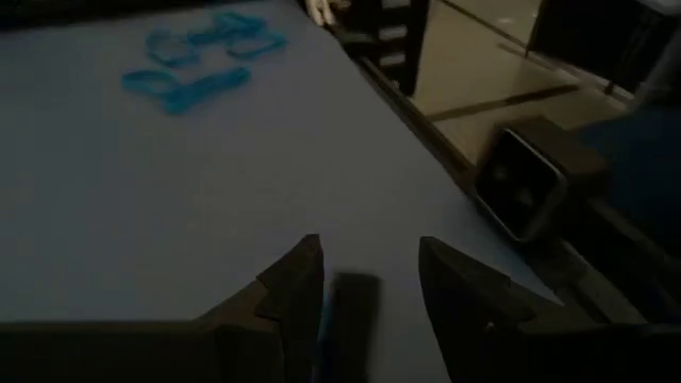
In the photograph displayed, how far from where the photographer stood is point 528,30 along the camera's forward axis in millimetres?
2490

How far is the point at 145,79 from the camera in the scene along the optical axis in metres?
0.30

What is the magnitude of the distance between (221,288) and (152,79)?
225 millimetres

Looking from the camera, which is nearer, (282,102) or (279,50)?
(282,102)

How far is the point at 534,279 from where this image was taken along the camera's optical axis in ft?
0.53

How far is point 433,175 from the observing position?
21.2 centimetres

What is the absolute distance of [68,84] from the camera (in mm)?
298

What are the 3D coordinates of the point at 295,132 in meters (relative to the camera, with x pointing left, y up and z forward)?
(0.034, 0.044, 0.244)

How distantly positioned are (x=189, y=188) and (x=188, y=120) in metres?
0.08

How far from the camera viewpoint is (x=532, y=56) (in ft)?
7.19

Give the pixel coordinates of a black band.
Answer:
(353,310)

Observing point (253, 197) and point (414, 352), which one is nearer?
point (414, 352)

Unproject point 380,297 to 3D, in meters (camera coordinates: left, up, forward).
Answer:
(-0.017, -0.047, 0.158)

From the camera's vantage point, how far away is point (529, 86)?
1.93 metres

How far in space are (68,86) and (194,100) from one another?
124 millimetres

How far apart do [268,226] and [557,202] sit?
0.14 meters

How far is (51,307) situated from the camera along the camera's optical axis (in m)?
0.15
